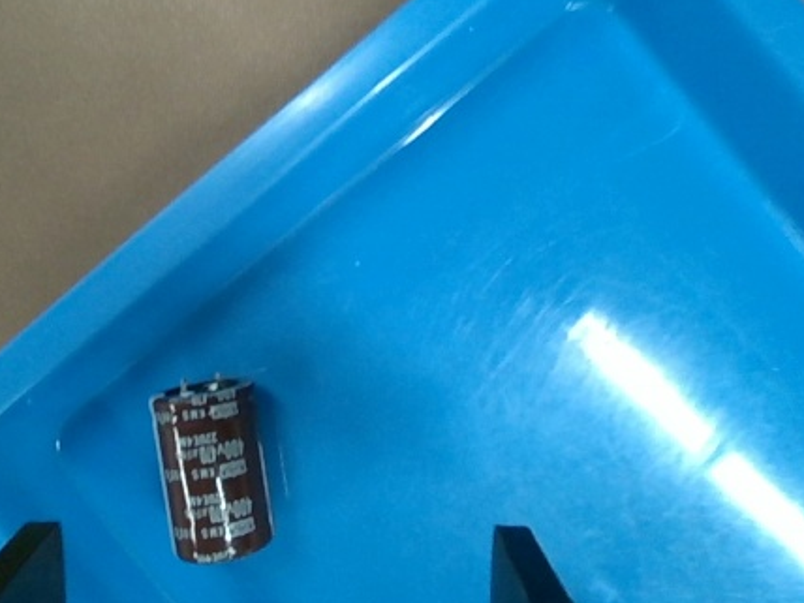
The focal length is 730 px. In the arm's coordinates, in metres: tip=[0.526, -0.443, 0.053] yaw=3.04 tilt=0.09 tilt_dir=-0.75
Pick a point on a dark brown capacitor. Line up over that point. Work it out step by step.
Dark brown capacitor: pixel (211, 455)
Where the gripper would land: (304, 487)
Offset right in the image ≈ -0.022 m
Offset up in the image ≈ 0.018 m
Image right, in the arm's axes = (cos(yaw), sin(yaw)) = (cos(3.04), sin(3.04)) = (-0.995, 0.101)
Image up, in the arm's axes = (-sin(yaw), cos(yaw)) = (-0.101, -0.995)
Move = offset right × image right + offset up × image up = -0.022 × (-0.995, 0.101) + 0.018 × (-0.101, -0.995) = (0.020, -0.020) m
Target = tip + move = (0.526, -0.443) + (0.020, -0.020) = (0.546, -0.463) m
Distance to move = √(0.020² + (-0.020)²) = 0.028 m
Lined up before moving (within 0.02 m)? 0.028 ≥ 0.02, so no
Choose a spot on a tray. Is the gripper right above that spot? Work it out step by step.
Tray: pixel (562, 267)
Where the gripper would land: (304, 487)
Offset right in the image ≈ 0.077 m
Offset up in the image ≈ 0.065 m
Image right, in the arm's axes = (cos(yaw), sin(yaw)) = (cos(3.04), sin(3.04)) = (-0.995, 0.101)
Image up, in the arm's axes = (-sin(yaw), cos(yaw)) = (-0.101, -0.995)
Move = offset right × image right + offset up × image up = 0.077 × (-0.995, 0.101) + 0.065 × (-0.101, -0.995) = (-0.083, -0.057) m
Target = tip + move = (0.526, -0.443) + (-0.083, -0.057) = (0.443, -0.500) m
Distance to move = √((-0.083)² + (-0.057)²) = 0.101 m
Lined up (within 0.02 m)? 0.101 ≥ 0.02, so no
